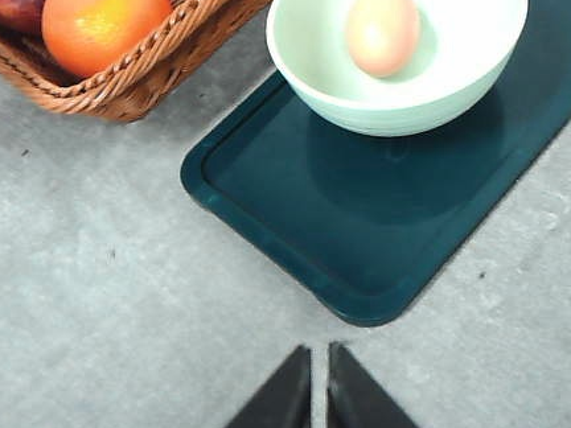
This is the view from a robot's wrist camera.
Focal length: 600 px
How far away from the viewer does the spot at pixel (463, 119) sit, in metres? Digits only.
0.338
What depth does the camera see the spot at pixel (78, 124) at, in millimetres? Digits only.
408
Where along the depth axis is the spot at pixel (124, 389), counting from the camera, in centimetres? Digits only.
30.8
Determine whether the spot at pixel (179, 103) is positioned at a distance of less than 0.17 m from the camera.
no
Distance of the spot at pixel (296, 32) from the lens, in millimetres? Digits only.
342
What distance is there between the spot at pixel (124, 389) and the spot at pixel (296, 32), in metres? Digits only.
0.214
